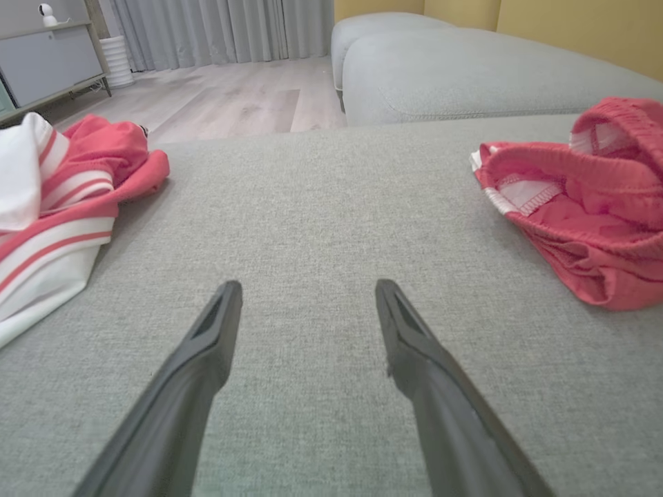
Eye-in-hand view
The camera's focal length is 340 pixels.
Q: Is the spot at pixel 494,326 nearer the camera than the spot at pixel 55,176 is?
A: Yes
